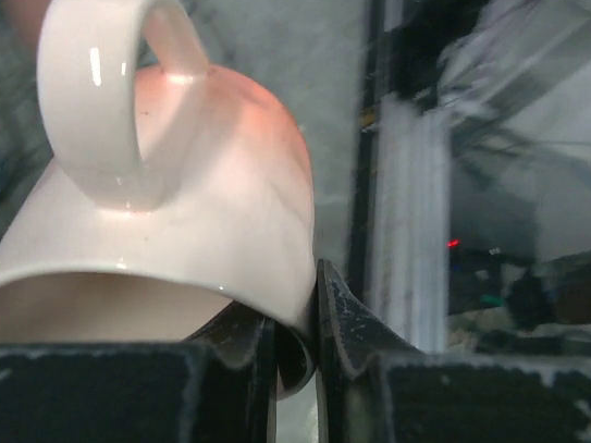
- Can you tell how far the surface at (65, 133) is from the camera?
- Its depth is about 0.069 m.
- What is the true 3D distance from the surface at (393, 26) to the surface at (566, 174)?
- Around 0.360 m.
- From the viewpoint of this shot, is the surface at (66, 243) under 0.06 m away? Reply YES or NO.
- NO
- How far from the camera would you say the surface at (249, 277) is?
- Depth: 0.092 m.
